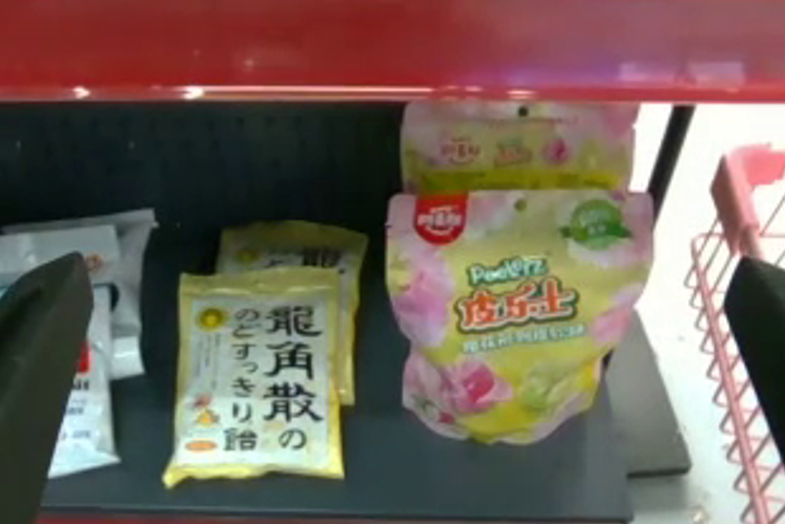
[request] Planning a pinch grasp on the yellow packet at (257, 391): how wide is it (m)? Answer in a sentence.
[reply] From the image, the width of the yellow packet at (257, 391) is estimated at 0.119 metres.
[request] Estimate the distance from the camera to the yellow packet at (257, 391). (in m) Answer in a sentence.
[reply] The distance between the lens and the yellow packet at (257, 391) is 0.632 metres.
